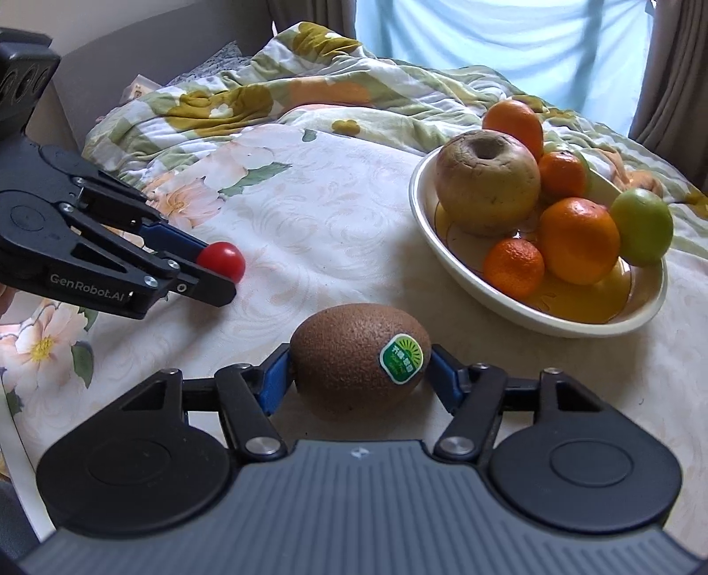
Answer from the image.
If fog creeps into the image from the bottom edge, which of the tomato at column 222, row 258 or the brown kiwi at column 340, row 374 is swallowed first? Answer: The brown kiwi
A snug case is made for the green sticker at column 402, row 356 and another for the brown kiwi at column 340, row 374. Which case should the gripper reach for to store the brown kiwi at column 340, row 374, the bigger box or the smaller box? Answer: The bigger box
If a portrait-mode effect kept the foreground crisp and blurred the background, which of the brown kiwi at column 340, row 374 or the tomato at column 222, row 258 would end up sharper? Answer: The brown kiwi
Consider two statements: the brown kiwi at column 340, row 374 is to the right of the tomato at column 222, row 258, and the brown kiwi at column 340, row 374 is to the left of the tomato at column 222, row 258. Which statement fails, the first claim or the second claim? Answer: The second claim
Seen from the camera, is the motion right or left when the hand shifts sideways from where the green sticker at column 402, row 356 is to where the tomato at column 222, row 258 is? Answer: Left
